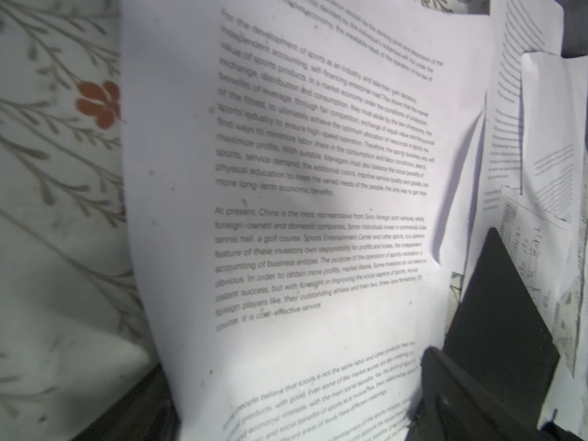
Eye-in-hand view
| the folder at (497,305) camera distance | 9 in |
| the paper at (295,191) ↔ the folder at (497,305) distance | 10 in |
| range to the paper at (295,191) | 5 in |
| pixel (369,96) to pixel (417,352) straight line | 7 in |
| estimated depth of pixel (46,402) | 3 in |
